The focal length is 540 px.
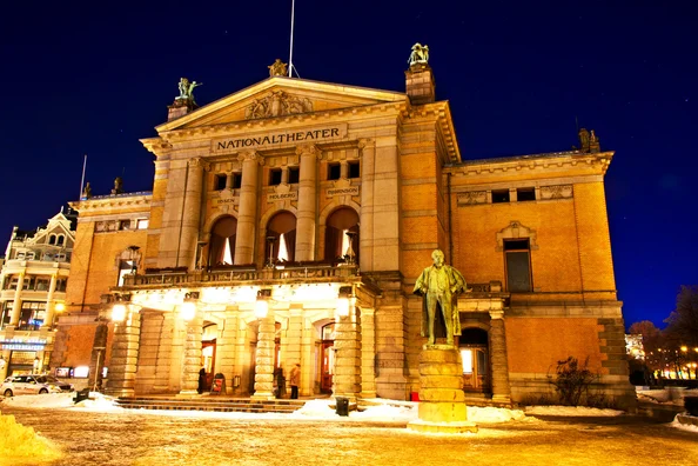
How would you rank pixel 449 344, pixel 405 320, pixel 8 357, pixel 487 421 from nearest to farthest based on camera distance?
pixel 449 344 < pixel 487 421 < pixel 405 320 < pixel 8 357

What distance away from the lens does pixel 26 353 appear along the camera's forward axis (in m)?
67.0

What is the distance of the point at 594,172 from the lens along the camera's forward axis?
33377 millimetres

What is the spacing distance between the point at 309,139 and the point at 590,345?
20631mm

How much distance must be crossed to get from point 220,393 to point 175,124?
1837 cm

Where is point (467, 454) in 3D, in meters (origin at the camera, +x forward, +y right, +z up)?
(11.39, 2.51, -4.70)

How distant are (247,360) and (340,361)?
843cm

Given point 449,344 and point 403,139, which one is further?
point 403,139

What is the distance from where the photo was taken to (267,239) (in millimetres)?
33395

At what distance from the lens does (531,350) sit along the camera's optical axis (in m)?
31.5

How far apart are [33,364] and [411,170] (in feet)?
191

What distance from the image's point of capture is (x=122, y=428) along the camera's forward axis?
629 inches

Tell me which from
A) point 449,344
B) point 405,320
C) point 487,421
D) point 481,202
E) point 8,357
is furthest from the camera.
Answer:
point 8,357

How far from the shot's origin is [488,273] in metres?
33.9

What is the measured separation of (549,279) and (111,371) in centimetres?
2549

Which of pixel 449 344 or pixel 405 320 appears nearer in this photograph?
pixel 449 344

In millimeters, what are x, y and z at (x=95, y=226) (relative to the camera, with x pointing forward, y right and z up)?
(42613, -20140, 516)

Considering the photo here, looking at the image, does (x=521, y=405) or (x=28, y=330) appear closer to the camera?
(x=521, y=405)

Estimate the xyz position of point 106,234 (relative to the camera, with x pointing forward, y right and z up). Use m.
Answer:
(42.18, -19.10, -0.14)

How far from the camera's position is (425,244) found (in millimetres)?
30885

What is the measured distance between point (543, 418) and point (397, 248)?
11214 mm

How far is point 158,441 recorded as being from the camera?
43.0 feet

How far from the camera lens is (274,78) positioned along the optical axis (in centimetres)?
3471
